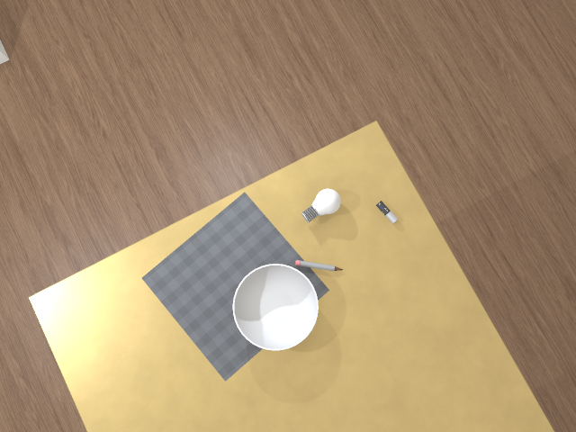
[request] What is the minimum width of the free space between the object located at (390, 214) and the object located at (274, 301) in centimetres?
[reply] 20.4
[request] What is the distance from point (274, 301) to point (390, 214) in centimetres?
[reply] 28.2
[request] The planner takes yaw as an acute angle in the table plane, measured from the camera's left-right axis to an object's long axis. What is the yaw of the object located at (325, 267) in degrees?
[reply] 9
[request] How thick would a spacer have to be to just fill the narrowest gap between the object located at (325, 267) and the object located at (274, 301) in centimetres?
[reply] 2.6
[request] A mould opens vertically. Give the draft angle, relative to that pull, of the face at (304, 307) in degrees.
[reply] 50
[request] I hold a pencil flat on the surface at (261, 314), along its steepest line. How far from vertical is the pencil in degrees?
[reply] 86
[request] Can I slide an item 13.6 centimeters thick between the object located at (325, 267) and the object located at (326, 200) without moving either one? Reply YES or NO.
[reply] NO
